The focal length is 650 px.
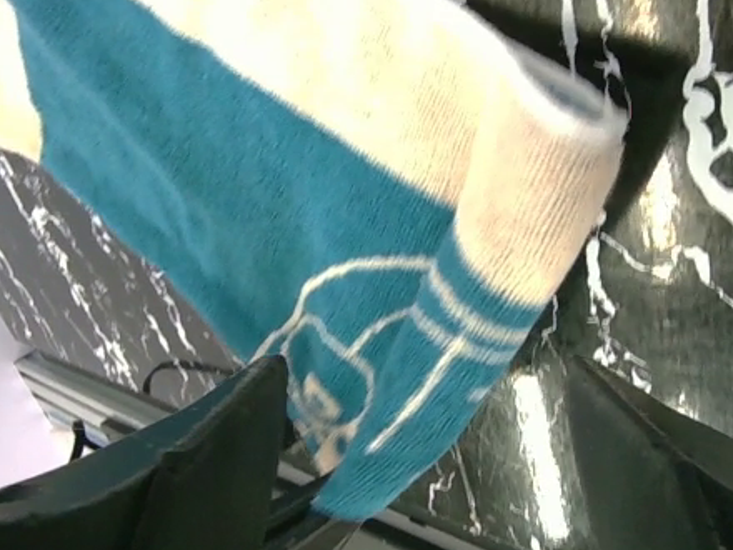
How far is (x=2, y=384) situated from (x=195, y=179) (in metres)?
0.60

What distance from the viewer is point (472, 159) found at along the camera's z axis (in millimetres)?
178

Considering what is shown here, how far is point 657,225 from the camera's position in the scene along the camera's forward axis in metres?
0.17

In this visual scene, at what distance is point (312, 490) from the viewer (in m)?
0.25

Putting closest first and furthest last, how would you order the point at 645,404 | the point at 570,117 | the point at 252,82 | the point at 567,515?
the point at 645,404 → the point at 570,117 → the point at 252,82 → the point at 567,515

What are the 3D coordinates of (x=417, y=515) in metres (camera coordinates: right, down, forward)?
(0.027, 0.127, 0.342)

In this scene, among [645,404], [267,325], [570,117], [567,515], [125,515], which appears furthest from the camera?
[267,325]

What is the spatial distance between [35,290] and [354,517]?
440 millimetres

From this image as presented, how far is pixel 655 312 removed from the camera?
18.6cm

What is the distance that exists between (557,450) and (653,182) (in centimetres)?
12.0

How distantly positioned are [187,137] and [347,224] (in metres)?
0.08

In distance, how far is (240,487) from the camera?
112 millimetres

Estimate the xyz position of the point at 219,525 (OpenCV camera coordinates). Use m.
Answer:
(-0.022, 0.038, 0.102)

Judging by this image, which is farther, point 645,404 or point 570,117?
point 570,117

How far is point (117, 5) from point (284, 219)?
0.332 feet

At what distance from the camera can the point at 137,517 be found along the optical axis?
7.5cm

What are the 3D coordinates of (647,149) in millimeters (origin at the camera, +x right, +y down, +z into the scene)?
(73, -33, 165)

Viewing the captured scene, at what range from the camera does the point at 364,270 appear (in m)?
0.23

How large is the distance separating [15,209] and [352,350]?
0.37 meters

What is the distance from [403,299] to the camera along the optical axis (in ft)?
0.72

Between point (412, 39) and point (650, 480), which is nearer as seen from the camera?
point (650, 480)

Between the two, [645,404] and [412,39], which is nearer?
[645,404]

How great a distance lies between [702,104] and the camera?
15.0 centimetres
